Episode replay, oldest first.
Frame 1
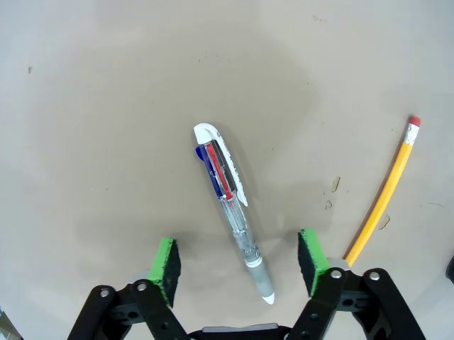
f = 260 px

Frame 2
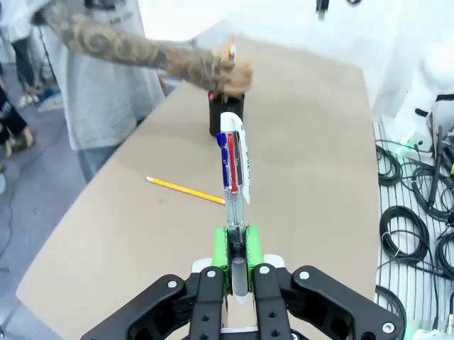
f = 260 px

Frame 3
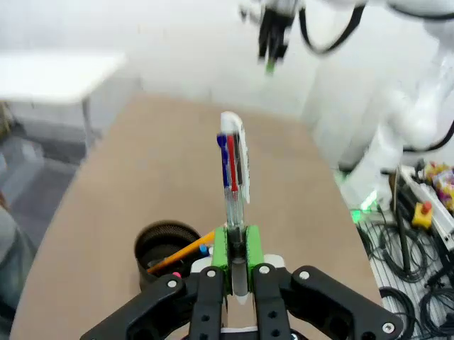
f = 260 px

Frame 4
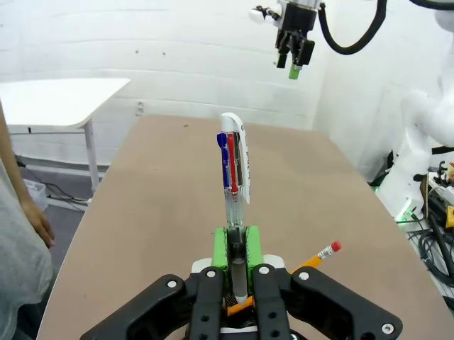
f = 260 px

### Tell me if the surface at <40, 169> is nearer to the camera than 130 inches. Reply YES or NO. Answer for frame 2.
YES

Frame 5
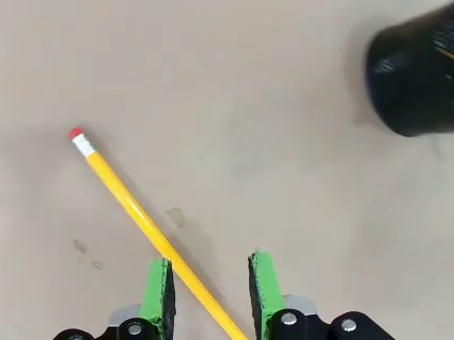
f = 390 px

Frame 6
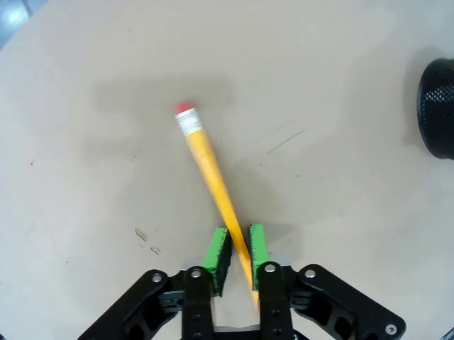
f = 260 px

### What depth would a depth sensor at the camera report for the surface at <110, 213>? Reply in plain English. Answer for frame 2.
The surface at <110, 213> has a depth from the camera of 17.9 inches.

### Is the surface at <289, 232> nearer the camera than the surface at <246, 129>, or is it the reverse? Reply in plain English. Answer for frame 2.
Between the surface at <289, 232> and the surface at <246, 129>, the one that comes first in depth is the surface at <289, 232>.

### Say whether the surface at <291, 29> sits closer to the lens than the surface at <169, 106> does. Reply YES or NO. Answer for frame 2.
NO

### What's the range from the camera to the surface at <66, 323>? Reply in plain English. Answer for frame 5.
The surface at <66, 323> lies at roughly 8.1 inches from the camera.

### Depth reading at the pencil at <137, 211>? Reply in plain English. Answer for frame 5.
The depth of the pencil at <137, 211> is 8.2 inches.

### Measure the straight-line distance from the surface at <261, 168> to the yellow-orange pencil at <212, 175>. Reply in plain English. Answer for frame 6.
The real-world distance between the surface at <261, 168> and the yellow-orange pencil at <212, 175> is approximately 1.2 inches.

